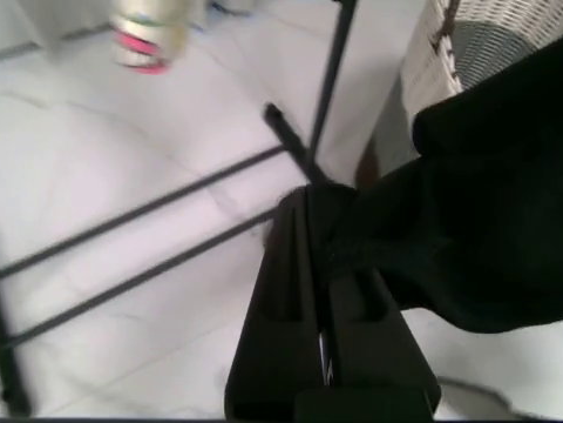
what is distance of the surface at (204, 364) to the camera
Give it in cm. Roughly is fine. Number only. 69
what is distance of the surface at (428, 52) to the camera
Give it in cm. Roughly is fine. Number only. 52
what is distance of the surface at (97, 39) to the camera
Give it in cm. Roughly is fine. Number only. 103
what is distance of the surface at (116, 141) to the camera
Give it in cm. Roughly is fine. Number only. 89
